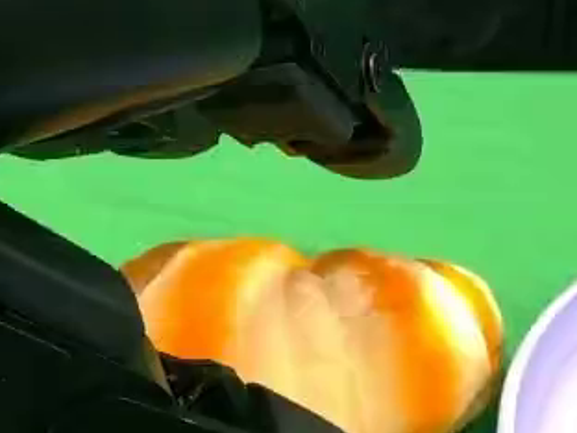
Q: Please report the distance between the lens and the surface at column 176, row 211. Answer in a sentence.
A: The surface at column 176, row 211 sits 30.5 centimeters from the camera.
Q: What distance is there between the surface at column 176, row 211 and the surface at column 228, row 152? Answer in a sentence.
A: The 3D distance between the surface at column 176, row 211 and the surface at column 228, row 152 comes to 6.8 centimeters.
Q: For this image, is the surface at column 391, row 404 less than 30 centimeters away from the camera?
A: yes
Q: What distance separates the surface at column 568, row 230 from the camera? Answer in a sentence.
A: From the lens, the surface at column 568, row 230 is about 26.0 centimeters away.
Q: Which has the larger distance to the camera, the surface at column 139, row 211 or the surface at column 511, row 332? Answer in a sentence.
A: Of the two, the surface at column 139, row 211 and the surface at column 511, row 332, the farther is the surface at column 139, row 211.
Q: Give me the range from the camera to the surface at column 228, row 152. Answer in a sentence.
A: The surface at column 228, row 152 lies at roughly 36.4 centimeters from the camera.
